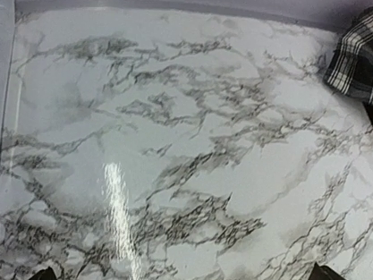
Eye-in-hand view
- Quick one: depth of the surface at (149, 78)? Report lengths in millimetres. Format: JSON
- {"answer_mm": 365}
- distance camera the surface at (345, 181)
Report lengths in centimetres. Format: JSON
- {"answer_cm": 41.6}
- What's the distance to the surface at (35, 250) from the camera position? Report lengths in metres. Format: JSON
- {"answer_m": 0.255}
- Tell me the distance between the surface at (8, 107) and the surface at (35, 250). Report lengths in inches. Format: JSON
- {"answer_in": 6.2}
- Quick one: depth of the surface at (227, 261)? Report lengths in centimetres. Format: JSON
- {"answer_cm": 31.5}
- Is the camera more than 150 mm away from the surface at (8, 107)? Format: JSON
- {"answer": true}
